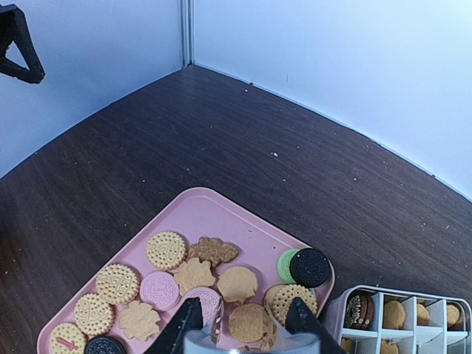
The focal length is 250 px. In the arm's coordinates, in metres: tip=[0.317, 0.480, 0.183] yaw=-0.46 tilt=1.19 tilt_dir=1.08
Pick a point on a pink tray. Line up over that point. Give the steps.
Pink tray: at (200, 212)
Where the gripper would land: (233, 345)
Offset right in the picture ≈ -0.043 m
Offset up in the picture ≈ 0.162 m
Picture right, in the arm's axes = (cos(yaw), sin(yaw)) = (cos(-0.46), sin(-0.46)) = (0.896, -0.444)
Picture up, in the arm's axes = (-sin(yaw), cos(yaw)) = (0.444, 0.896)
Move = offset right · picture right + offset up · picture up = -0.043 · (0.896, -0.444) + 0.162 · (0.444, 0.896) = (0.033, 0.164) m
New position = tip + move = (0.317, 0.480) + (0.033, 0.164) = (0.350, 0.644) m
Distance to move = √(0.033² + 0.164²) = 0.167 m
Lined up already (within 0.02 m)? 0.167 ≥ 0.02, so no
